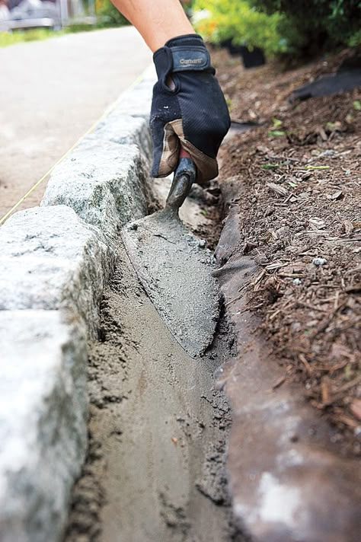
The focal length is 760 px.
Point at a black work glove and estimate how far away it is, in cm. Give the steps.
Location: (186, 107)
Endpoints: (183, 36), (199, 182)
Apparent size = √((199 - 183)² + (182 - 36)²) = 147 px
Actual size ≈ 20.3 cm
Depth = focal length × actual size / apparent size = 760 × 20.3 / 147 = 105.0 cm
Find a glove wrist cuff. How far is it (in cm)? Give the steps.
Location: (182, 56)
Endpoints: (154, 62), (207, 50)
Apparent size = √((207 - 154)² + (62 - 50)²) = 54 px
Actual size ≈ 7.4 cm
Depth = focal length × actual size / apparent size = 760 × 7.4 / 54 = 104.1 cm
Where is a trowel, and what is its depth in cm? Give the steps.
Location: (177, 266)
Endpoints: (181, 149), (193, 356)
Apparent size = √((193 - 181)² + (356 - 149)²) = 207 px
Actual size ≈ 27.3 cm
Depth = focal length × actual size / apparent size = 760 × 27.3 / 207 = 100.2 cm
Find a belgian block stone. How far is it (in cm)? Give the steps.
Location: (100, 184)
Endpoints: (52, 172), (145, 196)
Apparent size = √((145 - 52)² + (196 - 172)²) = 96 px
Actual size ≈ 13.2 cm
Depth = focal length × actual size / apparent size = 760 × 13.2 / 96 = 104.5 cm
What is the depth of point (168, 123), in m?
1.06
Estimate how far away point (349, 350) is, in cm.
75.6
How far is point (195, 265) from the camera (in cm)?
103.2
